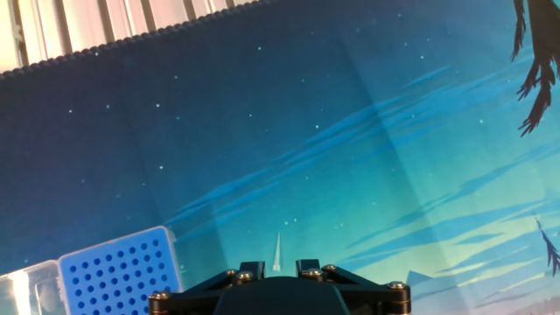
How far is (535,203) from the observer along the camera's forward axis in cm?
37.0

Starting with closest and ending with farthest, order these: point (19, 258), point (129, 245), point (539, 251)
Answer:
point (129, 245)
point (19, 258)
point (539, 251)

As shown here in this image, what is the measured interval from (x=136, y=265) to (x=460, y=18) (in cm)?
38.7

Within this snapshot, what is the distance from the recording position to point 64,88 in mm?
363

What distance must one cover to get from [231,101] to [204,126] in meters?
0.035

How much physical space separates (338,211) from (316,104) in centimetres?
10.3

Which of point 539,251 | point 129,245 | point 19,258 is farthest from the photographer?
point 539,251

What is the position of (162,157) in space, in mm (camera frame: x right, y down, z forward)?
(-109, -5, 355)

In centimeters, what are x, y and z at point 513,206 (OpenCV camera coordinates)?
(21.3, 4.1, 36.7)

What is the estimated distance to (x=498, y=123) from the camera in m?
0.385

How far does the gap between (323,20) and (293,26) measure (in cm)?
3.1

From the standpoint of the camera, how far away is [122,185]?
347 millimetres

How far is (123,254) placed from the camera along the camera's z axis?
0.301m

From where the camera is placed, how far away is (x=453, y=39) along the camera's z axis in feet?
1.324

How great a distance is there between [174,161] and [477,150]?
283 millimetres

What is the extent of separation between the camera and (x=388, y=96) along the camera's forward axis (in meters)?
0.384

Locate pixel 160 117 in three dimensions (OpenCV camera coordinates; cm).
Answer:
(-11.3, -4.2, 36.3)

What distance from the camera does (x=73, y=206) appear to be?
33.9 centimetres

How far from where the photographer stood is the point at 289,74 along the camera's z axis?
38.2 centimetres

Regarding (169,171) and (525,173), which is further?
(525,173)

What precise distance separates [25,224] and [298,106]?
257mm

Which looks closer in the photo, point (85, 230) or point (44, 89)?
point (85, 230)

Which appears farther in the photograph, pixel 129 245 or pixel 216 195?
pixel 216 195
